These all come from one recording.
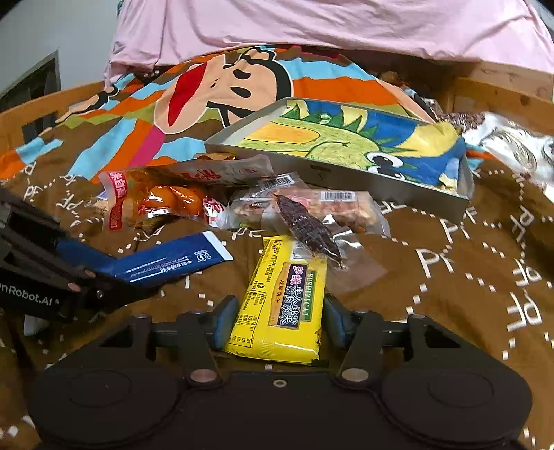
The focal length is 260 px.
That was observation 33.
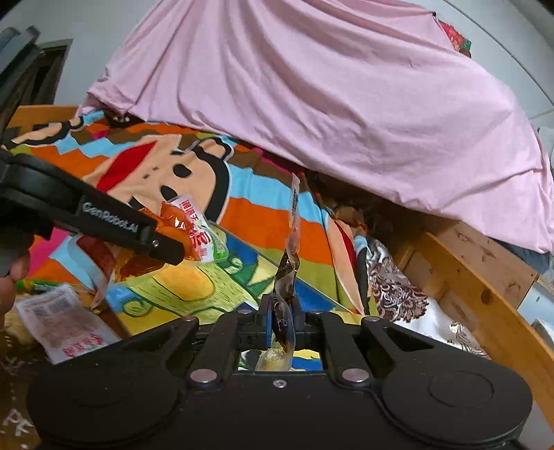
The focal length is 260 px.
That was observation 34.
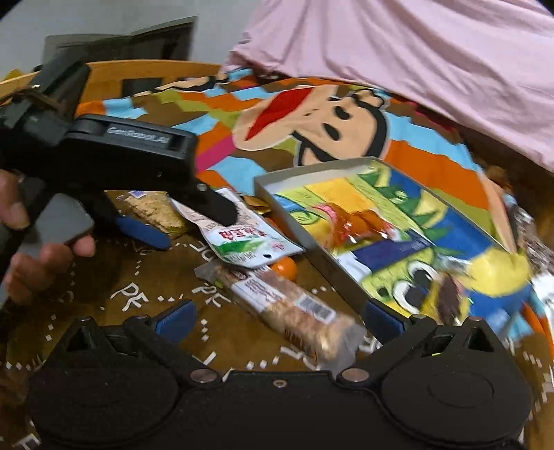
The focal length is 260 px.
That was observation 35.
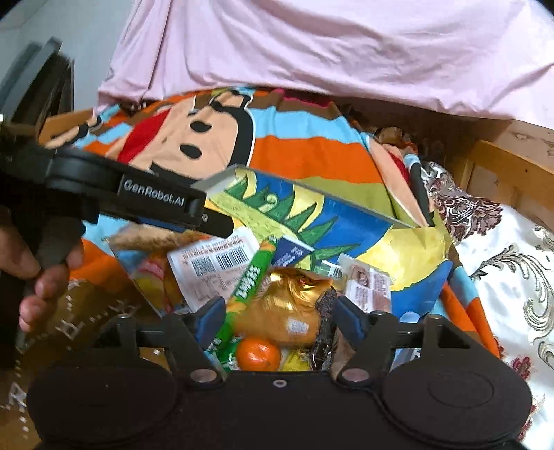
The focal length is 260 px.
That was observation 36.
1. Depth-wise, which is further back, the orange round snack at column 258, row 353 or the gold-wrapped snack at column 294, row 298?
The gold-wrapped snack.
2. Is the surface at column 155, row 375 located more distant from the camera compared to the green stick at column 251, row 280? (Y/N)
N.
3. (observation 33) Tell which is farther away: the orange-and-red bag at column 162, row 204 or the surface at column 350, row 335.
The orange-and-red bag at column 162, row 204.
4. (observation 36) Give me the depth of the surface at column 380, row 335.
7.6 centimetres.
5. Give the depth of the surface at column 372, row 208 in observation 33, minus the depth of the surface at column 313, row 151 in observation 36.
-19.5 centimetres.
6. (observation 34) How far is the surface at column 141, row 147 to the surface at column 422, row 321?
62.4 centimetres.
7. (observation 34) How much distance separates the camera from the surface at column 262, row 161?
59.4 centimetres.
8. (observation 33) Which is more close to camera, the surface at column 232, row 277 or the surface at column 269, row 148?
The surface at column 232, row 277.
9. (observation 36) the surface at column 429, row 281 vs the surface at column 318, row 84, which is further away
The surface at column 318, row 84.
